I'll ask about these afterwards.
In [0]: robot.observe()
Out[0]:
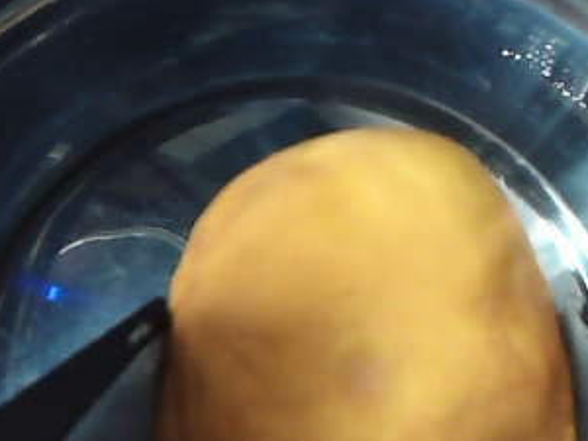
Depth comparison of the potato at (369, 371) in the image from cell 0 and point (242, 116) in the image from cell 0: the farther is point (242, 116) in the image from cell 0.
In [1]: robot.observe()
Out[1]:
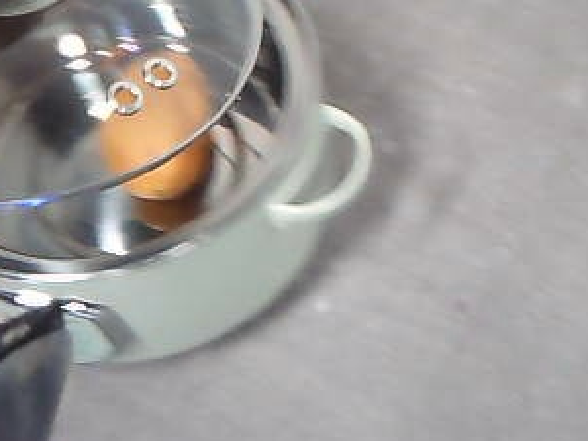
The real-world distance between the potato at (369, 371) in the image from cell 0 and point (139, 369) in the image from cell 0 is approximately three centimetres.
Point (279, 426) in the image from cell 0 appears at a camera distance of ten centimetres.
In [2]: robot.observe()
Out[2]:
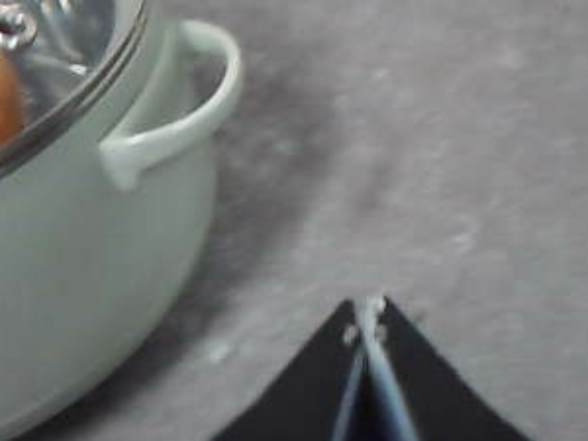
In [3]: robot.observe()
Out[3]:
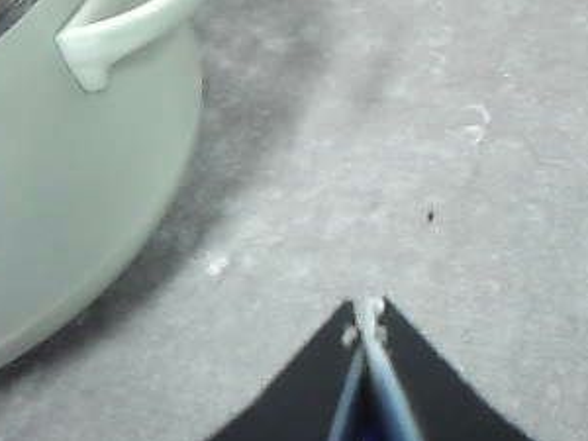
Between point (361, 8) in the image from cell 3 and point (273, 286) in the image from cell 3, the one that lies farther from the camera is point (361, 8) in the image from cell 3.
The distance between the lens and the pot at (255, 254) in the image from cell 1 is forty-seven centimetres.
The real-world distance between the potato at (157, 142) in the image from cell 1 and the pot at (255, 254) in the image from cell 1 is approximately nine centimetres.
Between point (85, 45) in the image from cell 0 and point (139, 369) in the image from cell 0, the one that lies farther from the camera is point (85, 45) in the image from cell 0.
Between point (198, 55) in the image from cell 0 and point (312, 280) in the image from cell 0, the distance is seven centimetres.
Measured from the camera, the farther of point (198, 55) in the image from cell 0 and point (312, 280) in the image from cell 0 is point (198, 55) in the image from cell 0.
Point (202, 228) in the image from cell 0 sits twelve centimetres from the camera.
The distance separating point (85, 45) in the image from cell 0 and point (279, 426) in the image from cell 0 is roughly nine centimetres.
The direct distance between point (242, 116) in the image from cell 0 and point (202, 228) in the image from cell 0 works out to five centimetres.
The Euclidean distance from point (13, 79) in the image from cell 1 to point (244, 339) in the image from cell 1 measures twenty-one centimetres.
